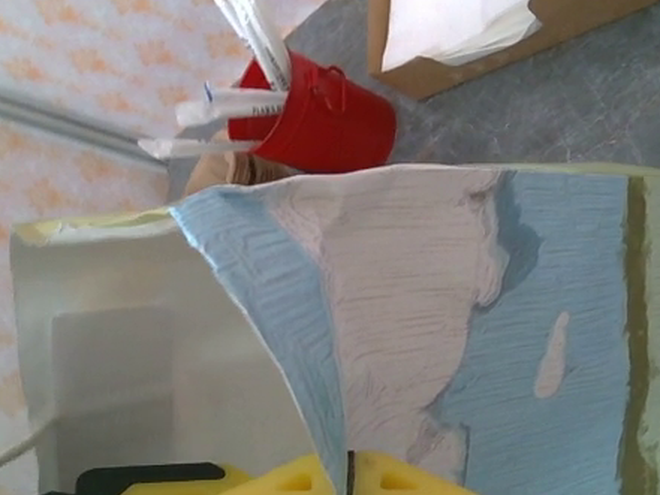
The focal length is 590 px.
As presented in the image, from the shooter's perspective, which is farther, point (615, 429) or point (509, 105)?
point (509, 105)

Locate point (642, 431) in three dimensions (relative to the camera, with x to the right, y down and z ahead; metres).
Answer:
(0.097, 0.057, 0.176)

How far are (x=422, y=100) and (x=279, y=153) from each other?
132 mm

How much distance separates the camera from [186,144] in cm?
41.6

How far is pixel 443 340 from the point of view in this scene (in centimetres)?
12.7

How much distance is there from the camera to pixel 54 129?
2.930 feet

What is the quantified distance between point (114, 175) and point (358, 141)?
58.4 cm

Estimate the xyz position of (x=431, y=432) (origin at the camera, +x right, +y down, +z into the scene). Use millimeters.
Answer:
(22, 41, 126)

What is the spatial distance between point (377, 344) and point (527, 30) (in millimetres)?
338

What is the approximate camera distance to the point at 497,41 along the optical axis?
1.316ft

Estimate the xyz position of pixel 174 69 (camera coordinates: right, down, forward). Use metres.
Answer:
(-0.213, -0.244, 0.812)

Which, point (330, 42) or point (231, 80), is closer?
point (330, 42)

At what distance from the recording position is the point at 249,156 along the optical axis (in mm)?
546

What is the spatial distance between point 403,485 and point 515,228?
80mm

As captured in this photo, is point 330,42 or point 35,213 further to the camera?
point 35,213

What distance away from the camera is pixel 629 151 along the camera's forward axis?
350mm

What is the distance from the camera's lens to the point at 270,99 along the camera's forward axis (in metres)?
0.438

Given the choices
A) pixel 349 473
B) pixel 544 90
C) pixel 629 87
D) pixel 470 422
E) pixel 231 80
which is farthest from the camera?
pixel 231 80

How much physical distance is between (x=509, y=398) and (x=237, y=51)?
72.0 cm

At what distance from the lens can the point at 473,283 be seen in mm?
132

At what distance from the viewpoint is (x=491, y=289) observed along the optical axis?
13.6cm

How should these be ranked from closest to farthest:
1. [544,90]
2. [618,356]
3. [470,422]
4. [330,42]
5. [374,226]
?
[374,226] → [470,422] → [618,356] → [544,90] → [330,42]

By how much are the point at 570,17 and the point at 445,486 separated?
1.241 feet
